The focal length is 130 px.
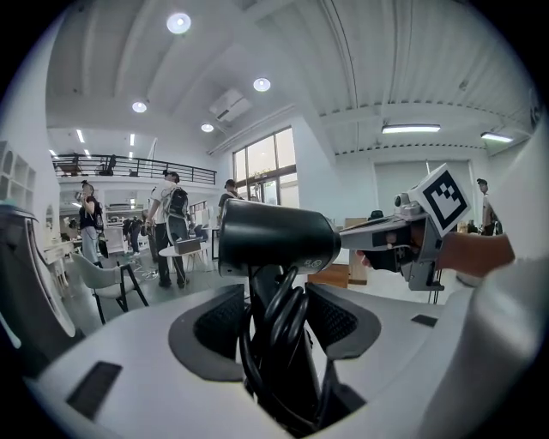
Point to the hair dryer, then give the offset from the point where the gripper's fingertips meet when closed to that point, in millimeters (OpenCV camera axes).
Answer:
(274, 237), offset (-6, -39, 0)

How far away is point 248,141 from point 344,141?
388.3 centimetres

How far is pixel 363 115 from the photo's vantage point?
1.422 metres

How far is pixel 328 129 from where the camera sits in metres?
2.081

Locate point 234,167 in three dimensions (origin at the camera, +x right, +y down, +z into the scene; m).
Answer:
(-1.738, -2.453, 5.534)

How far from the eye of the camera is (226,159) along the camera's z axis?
216.84 inches

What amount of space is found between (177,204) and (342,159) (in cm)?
394.3

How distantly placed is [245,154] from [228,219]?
595.5cm

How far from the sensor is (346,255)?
45.50 inches

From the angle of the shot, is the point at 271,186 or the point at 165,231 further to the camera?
the point at 271,186

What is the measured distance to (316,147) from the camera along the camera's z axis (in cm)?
348.4

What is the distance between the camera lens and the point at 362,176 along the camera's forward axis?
301.1cm

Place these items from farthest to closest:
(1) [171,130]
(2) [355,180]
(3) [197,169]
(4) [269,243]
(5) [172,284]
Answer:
(3) [197,169]
(1) [171,130]
(2) [355,180]
(5) [172,284]
(4) [269,243]

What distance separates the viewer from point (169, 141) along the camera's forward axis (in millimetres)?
3718

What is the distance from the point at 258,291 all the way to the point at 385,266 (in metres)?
0.220

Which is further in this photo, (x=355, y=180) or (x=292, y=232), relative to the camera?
(x=355, y=180)

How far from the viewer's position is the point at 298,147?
3736 millimetres

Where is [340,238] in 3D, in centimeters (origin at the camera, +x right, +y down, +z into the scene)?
(7.2, 1.9, 12.9)
